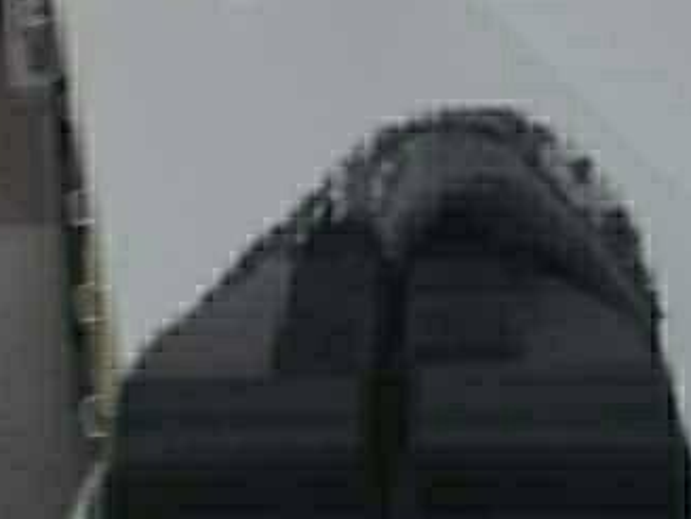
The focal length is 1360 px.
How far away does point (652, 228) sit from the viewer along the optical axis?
1.166 meters

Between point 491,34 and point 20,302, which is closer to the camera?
point 491,34

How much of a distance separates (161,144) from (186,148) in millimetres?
27

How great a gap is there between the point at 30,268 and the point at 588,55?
4.798 ft

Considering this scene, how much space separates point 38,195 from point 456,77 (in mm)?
1512

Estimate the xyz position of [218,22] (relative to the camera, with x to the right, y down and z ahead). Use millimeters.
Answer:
(-157, -289, 1639)

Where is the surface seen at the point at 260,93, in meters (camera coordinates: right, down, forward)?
(-0.092, -0.178, 1.445)

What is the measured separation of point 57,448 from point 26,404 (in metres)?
0.133

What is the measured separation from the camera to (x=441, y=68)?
4.994 ft

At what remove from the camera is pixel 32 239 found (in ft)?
8.766

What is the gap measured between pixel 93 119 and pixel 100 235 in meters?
0.259

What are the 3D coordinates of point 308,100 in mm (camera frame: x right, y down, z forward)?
(-40, -170, 1436)

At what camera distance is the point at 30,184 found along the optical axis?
287.6 centimetres

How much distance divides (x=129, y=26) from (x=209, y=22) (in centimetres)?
9.6

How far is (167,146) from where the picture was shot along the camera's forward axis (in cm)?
132.4

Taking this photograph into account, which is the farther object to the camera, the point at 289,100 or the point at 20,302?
the point at 20,302

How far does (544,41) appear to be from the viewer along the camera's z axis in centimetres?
150.8

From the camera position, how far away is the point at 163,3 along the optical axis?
1.692 metres

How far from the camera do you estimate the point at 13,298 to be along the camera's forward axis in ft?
8.135

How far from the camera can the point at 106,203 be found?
1.219 metres
